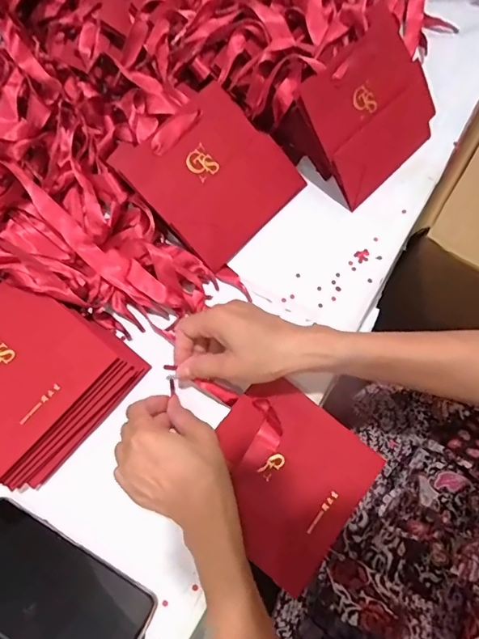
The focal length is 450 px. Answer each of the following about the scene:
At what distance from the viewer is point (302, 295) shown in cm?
46.8

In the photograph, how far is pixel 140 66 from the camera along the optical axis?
509mm

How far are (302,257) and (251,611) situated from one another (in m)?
0.32

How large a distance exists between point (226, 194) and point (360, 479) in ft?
1.01

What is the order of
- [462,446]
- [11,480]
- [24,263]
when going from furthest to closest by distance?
[462,446] > [24,263] > [11,480]

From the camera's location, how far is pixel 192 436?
0.37 m

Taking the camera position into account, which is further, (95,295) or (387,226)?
(387,226)

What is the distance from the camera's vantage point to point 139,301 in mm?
444

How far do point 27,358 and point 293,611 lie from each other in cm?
35.6

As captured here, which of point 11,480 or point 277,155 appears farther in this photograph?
point 277,155

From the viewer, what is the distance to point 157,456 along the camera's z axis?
0.35 m

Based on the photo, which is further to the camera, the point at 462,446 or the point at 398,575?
the point at 462,446

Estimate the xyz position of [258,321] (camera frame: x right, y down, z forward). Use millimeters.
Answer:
(16, 2, 375)

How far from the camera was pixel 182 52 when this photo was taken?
0.49 metres

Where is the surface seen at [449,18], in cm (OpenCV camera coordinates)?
(26.3, -37.7, 56.9)

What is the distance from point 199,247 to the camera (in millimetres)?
462

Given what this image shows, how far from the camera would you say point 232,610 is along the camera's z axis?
30.6cm

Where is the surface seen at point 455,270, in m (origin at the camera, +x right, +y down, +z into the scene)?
(0.231, -0.053, 0.488)

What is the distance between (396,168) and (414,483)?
0.33 m

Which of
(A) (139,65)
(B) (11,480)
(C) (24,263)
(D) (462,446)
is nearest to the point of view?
(B) (11,480)

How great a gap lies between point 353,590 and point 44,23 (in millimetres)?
701

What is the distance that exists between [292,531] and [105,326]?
10.11 inches

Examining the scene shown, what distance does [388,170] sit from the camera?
0.50 m
